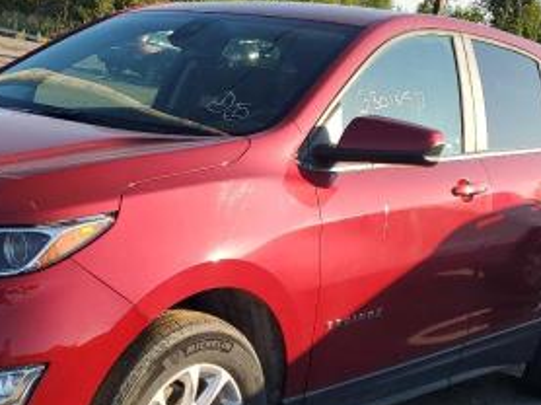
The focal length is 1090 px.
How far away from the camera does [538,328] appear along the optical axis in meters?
5.49

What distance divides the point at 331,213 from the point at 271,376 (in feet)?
1.97

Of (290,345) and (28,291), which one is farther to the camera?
(290,345)

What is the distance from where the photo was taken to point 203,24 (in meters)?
4.54

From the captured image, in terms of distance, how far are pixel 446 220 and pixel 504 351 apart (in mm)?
1077

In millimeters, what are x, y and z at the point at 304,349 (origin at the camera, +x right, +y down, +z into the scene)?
(119, 509, 3773)

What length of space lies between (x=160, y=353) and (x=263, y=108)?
114 centimetres

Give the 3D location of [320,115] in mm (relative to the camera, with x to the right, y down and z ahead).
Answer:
(169, -300, 3892)

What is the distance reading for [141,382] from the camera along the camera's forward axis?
308cm

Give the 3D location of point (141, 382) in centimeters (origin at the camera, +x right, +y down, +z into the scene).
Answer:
(-37, 52, 308)

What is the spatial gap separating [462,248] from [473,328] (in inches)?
18.5

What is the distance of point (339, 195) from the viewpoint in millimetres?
3850

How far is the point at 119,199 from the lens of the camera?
306 cm

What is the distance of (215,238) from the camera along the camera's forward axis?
10.8ft

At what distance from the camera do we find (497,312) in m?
5.00

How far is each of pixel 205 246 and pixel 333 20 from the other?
1.56m

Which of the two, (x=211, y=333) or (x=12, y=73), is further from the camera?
(x=12, y=73)

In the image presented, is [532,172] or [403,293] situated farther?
[532,172]

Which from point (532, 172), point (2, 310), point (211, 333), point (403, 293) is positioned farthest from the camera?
point (532, 172)

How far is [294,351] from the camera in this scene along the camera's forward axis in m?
3.73

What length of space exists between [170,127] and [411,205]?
1007 mm

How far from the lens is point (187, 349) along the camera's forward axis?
3.23 m

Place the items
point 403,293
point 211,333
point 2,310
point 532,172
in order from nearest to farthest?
point 2,310 < point 211,333 < point 403,293 < point 532,172
